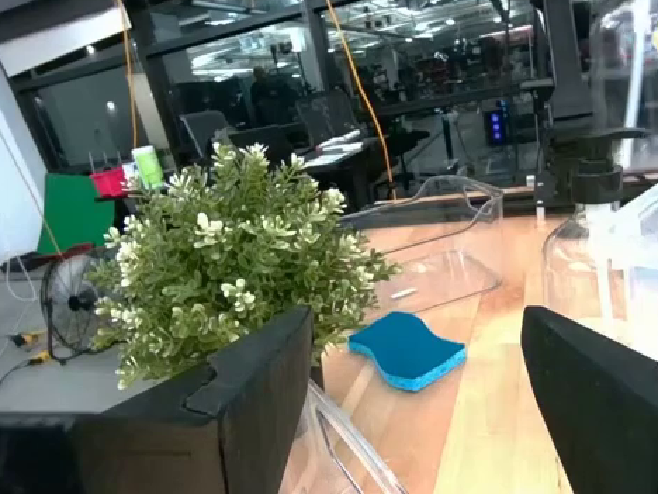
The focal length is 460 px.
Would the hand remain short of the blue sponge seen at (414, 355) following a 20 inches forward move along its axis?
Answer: no
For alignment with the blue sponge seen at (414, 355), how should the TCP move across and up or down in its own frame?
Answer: right by 0.8 inches, down by 7.0 inches
